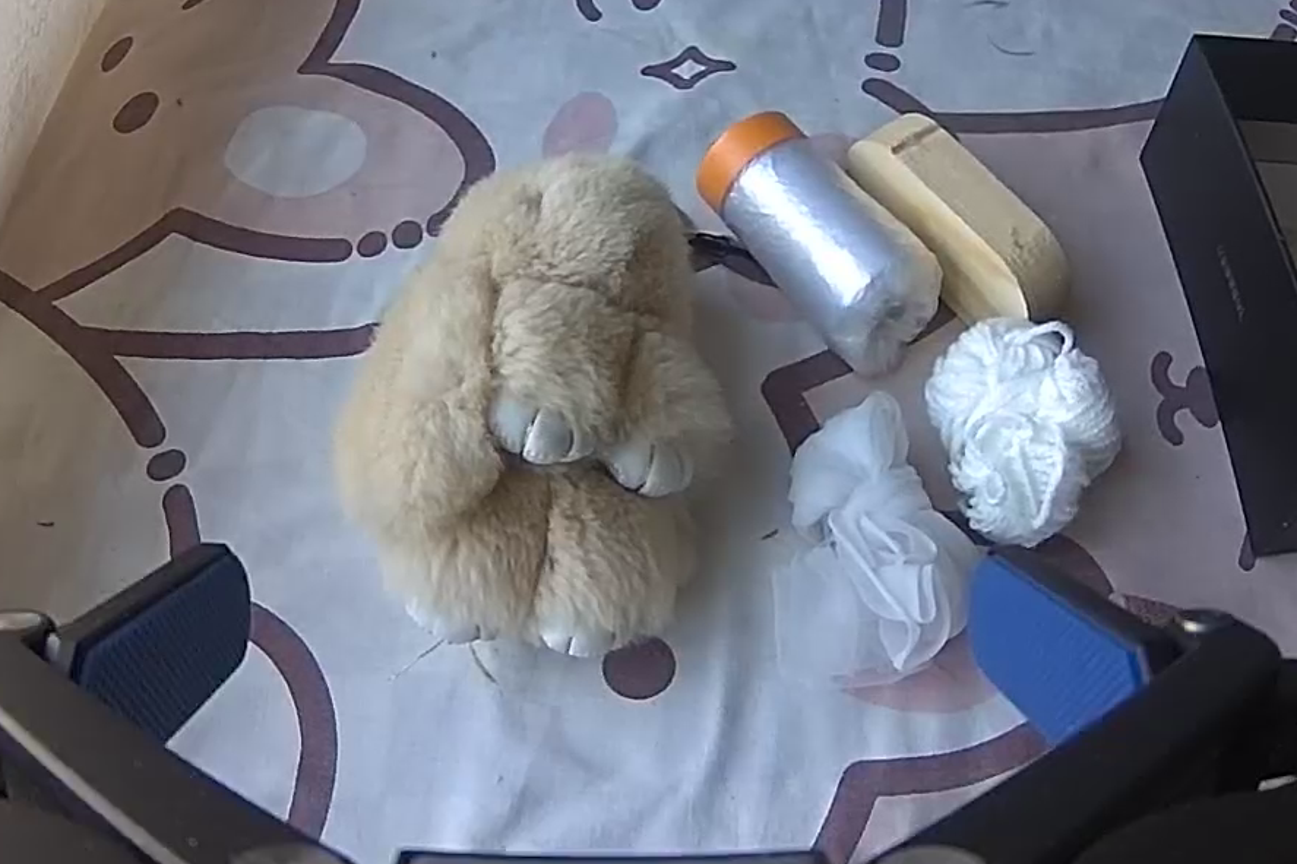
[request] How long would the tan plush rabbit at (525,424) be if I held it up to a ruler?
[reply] It comes to about 147 millimeters.
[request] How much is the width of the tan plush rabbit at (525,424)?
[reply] I'd say 103 millimeters.
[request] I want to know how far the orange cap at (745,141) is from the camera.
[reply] The orange cap at (745,141) sits about 377 millimeters away.
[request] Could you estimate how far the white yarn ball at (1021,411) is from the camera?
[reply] That's 309 millimeters.
